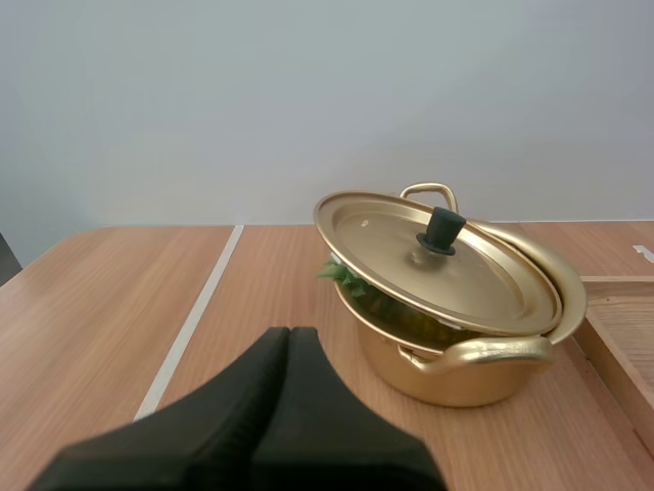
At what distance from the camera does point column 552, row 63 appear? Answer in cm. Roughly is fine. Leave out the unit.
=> 38
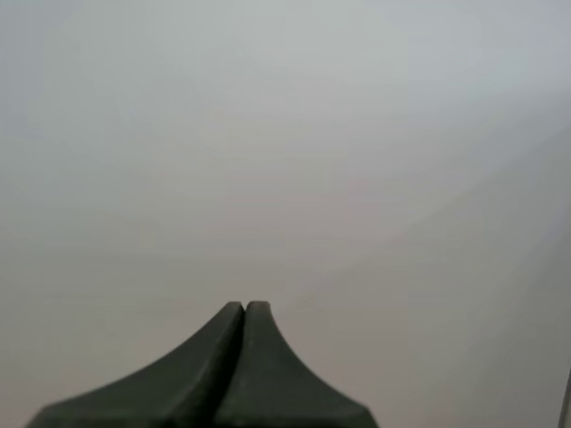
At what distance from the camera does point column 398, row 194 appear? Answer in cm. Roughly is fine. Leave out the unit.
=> 50
